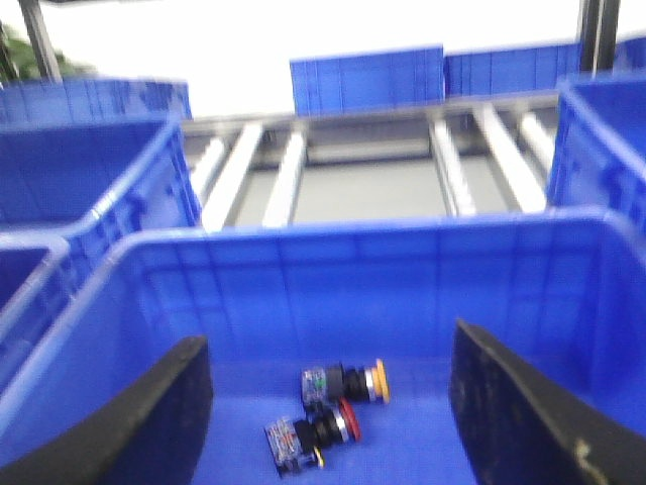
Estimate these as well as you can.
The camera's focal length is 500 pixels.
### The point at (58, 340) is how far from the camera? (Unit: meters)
0.352 m

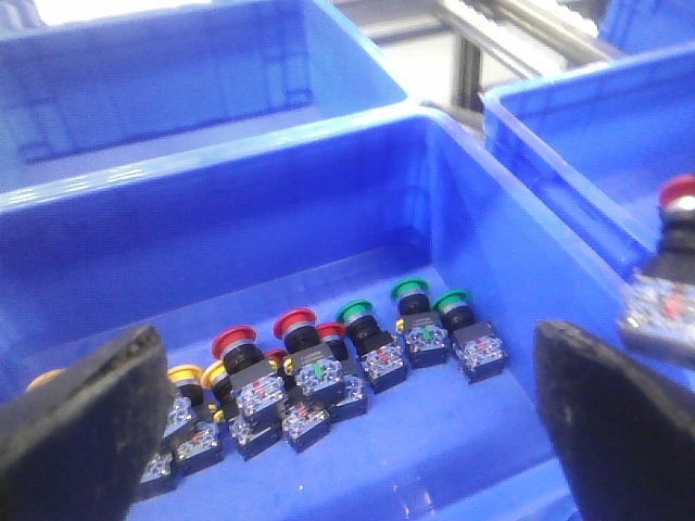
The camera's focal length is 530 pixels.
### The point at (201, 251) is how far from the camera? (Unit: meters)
0.477 m

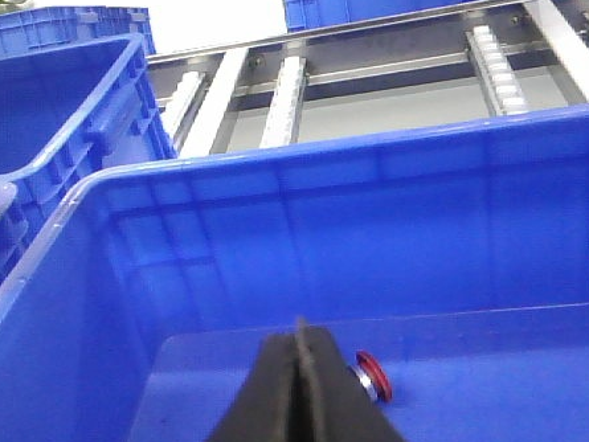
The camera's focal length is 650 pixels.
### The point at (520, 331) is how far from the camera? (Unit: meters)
0.486 m

